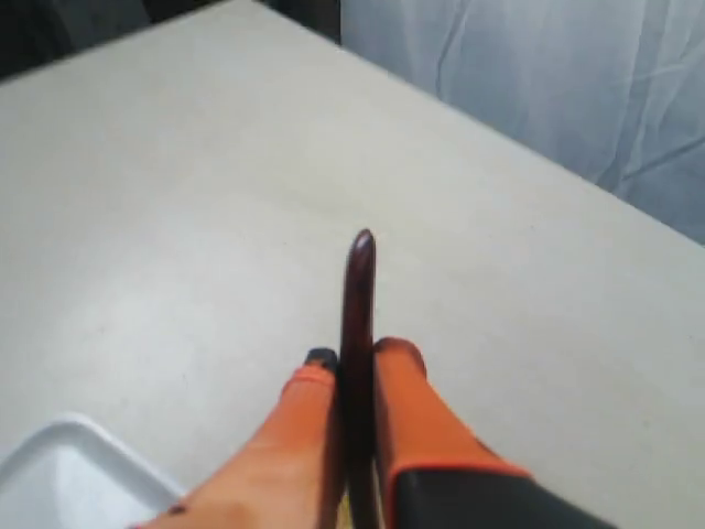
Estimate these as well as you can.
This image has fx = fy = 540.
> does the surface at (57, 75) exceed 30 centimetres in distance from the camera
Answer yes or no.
yes
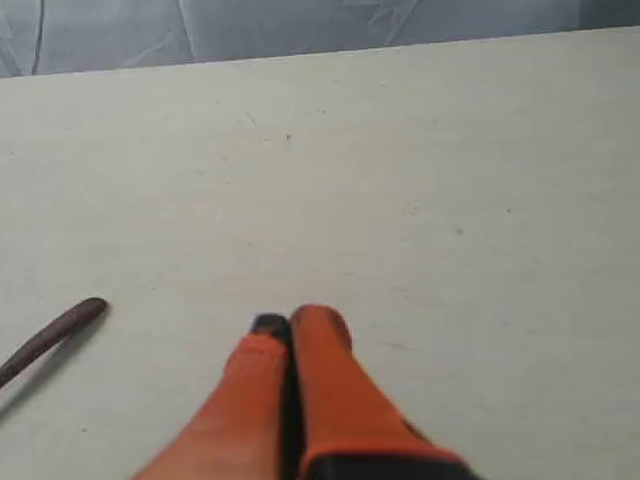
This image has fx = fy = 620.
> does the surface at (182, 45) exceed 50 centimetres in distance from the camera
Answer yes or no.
yes
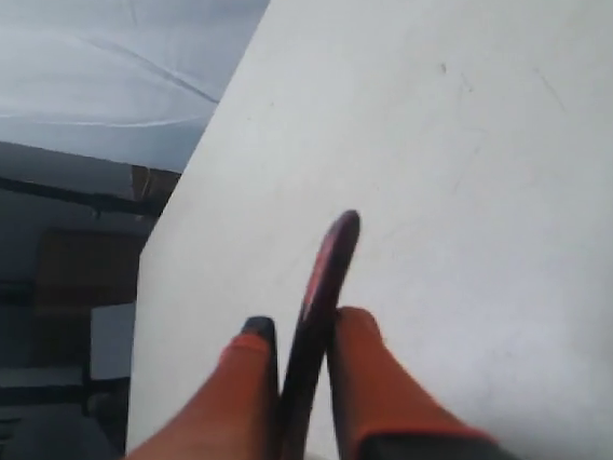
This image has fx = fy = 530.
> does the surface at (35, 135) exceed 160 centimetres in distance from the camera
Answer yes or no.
no
